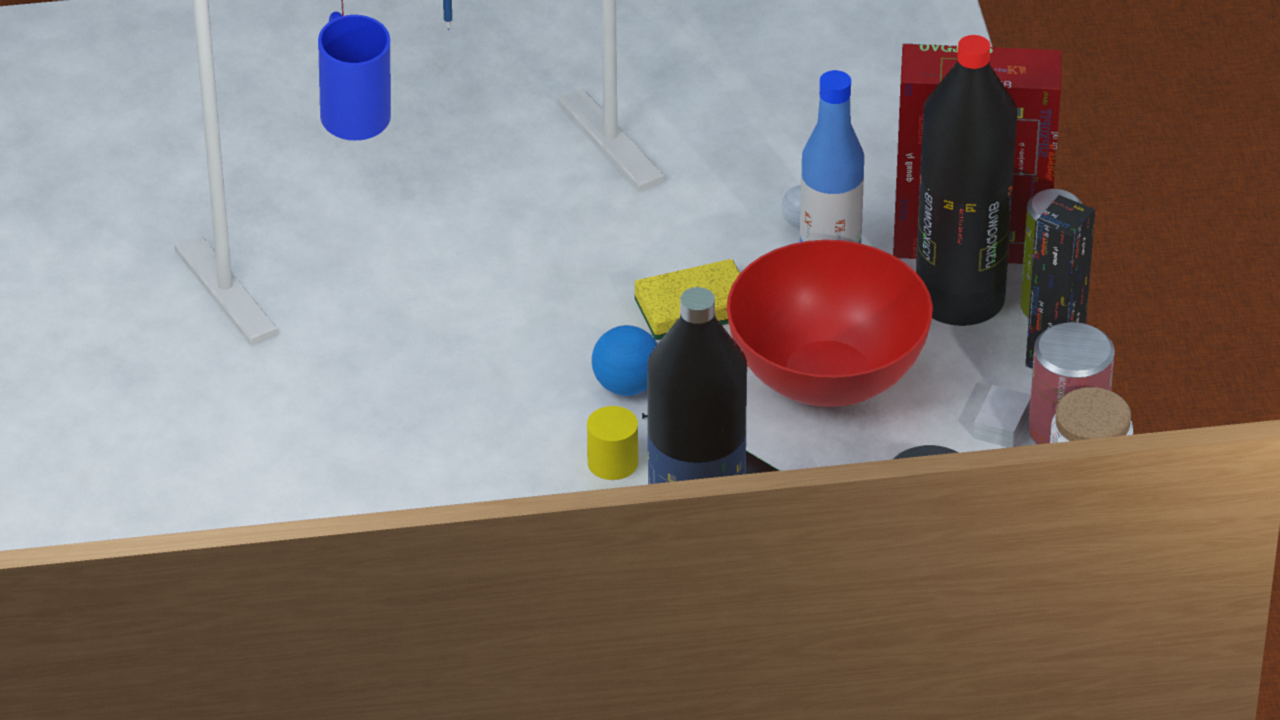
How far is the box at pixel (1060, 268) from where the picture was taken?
4.34 m
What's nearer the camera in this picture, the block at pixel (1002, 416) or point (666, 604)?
Point (666, 604)
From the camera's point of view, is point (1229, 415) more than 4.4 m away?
Yes
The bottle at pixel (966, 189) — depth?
4.37 m
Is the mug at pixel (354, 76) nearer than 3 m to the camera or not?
No
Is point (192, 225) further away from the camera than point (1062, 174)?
No
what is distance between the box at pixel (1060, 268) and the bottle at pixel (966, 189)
0.12 m
